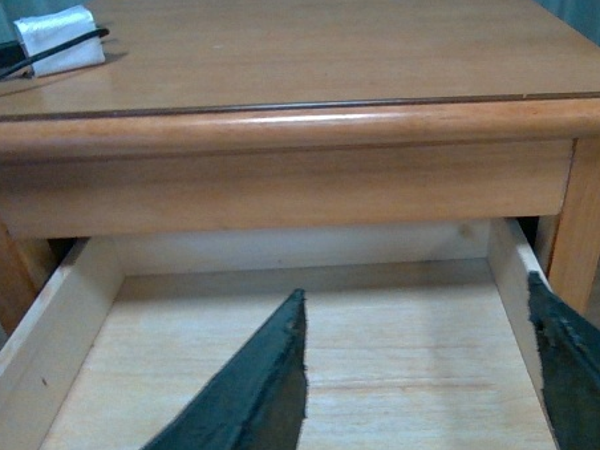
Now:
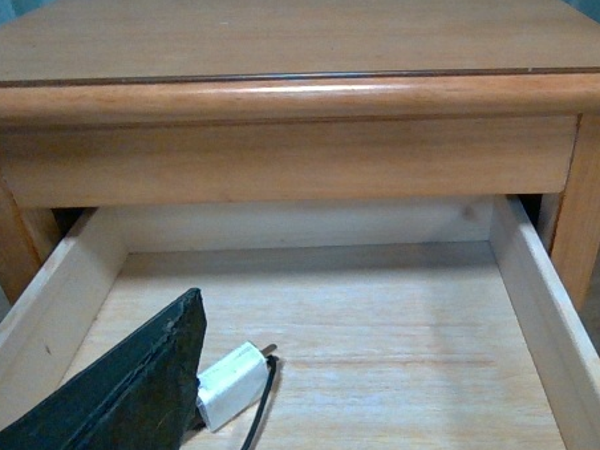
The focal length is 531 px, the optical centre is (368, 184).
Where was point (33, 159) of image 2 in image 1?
[27, 192]
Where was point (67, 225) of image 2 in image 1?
[61, 253]
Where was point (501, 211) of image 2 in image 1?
[498, 231]
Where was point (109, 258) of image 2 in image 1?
[105, 284]
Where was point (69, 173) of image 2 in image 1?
[63, 204]
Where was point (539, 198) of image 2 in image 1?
[536, 220]
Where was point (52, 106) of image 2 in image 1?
[44, 141]
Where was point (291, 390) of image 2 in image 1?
hidden
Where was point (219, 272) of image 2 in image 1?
[217, 295]
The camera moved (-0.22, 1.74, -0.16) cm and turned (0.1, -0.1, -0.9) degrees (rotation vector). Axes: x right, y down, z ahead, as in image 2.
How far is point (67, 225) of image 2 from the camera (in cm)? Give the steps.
In image 1: (61, 253)
Lens distortion: small
With the camera's turn undone = (61, 253) rotated by (-0.1, 0.1, 0.9) degrees = (61, 249)
Parallax in y = 249 - 225 = 24 px
Pixels from centre = 249 - 184 = 65 px
Depth = (focal length * move down - pixels from centre * move ahead) / parallax = (531 * 1.74 - 65 * (-0.16)) / 24 = (923.94 - (-10.4)) / 24 = 934.34 / 24 = 38.9 cm
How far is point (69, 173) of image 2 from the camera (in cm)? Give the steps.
In image 1: (63, 204)
Lens distortion: small
With the camera's turn undone = (63, 204) rotated by (-0.1, 0.1, 0.9) degrees = (64, 200)
Parallax in y = 200 - 173 = 27 px
Pixels from centre = 200 - 184 = 16 px
Depth = (focal length * move down - pixels from centre * move ahead) / parallax = (531 * 1.74 - 16 * (-0.16)) / 27 = (923.94 - (-2.56)) / 27 = 926.5 / 27 = 34.3 cm
